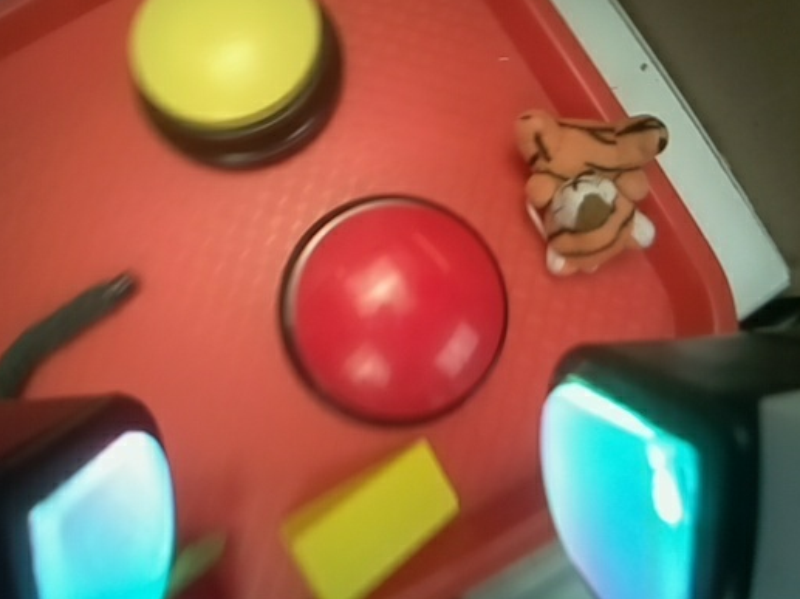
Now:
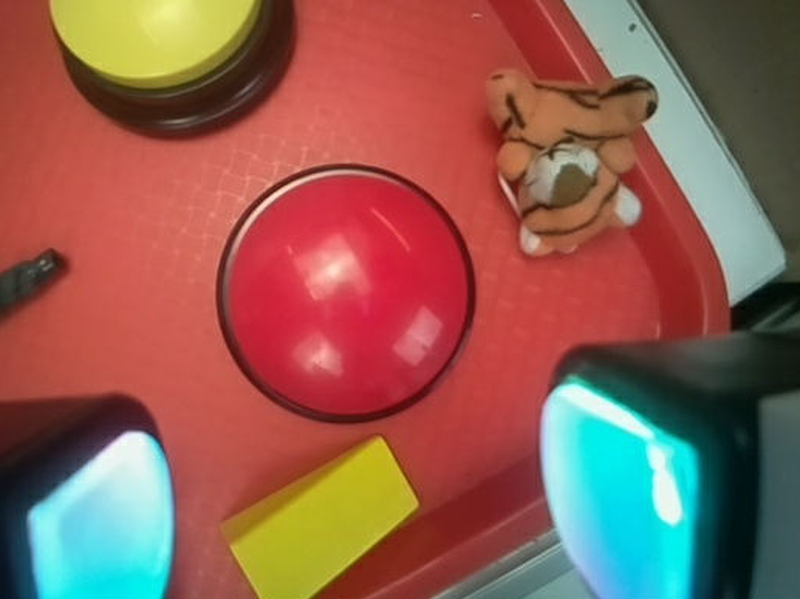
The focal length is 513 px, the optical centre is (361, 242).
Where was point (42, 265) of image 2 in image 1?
[118, 285]
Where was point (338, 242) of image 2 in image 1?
[385, 264]
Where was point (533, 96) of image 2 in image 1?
[557, 134]
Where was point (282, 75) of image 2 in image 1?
[331, 114]
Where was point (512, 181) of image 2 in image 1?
[540, 209]
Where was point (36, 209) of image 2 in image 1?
[111, 235]
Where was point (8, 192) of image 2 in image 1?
[85, 219]
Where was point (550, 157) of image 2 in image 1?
[573, 187]
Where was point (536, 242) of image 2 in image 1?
[561, 263]
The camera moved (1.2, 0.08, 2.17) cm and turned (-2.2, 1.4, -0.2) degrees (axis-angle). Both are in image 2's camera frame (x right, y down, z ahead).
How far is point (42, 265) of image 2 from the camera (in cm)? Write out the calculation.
Match in image 1: (118, 285)
Lens distortion: too large to triangulate
Depth by eye ≈ 17.0 cm
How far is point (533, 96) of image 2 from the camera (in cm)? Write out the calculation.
Match in image 1: (557, 134)
Lens distortion: small
Corrected for the turn = (557, 134) rotated by (2.2, -1.4, 0.2) degrees = (545, 115)
Shift in y = 115 - 96 = 19 px
Pixels from centre = 115 - 242 = -127 px
Depth = (focal length · move down - pixels from centre · move ahead) / shift = (513 · 0.08 - (-127) · 2.17) / 19 = (41.04 - (-275.59)) / 19 = 316.63 / 19 = 16.7 cm
